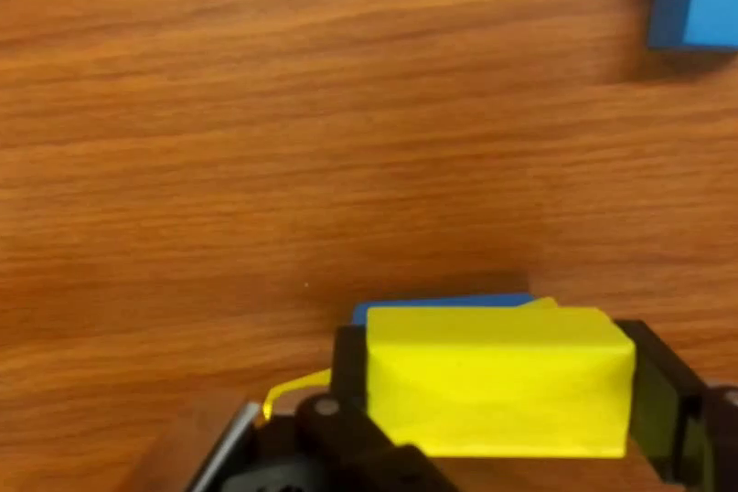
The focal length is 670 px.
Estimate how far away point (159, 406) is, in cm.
25.5
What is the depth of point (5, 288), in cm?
24.4
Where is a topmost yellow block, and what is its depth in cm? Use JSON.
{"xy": [498, 388], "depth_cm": 15.3}
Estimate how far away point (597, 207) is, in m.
0.22
